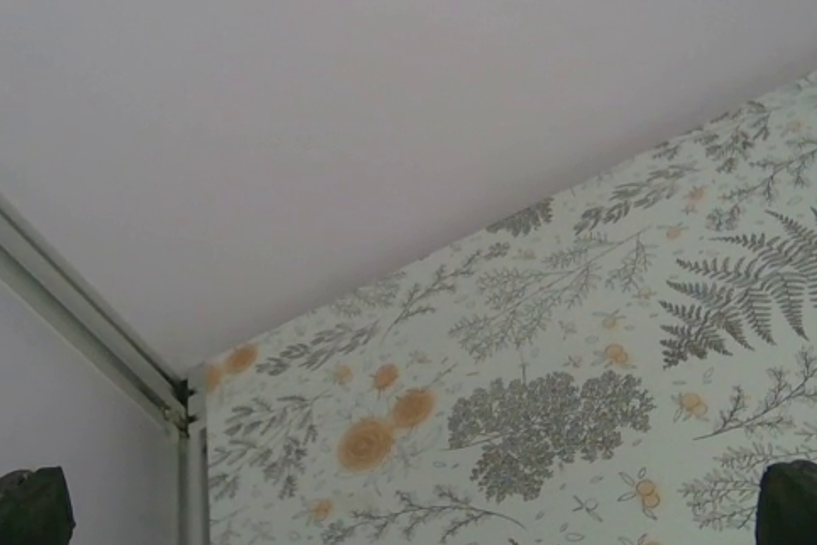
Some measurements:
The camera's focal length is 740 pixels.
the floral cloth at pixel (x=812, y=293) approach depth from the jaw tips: 32.5 cm.
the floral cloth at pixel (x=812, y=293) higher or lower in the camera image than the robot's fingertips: Higher.
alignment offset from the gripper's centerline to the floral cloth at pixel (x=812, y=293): Right: 25.1 cm / down: 14.7 cm.
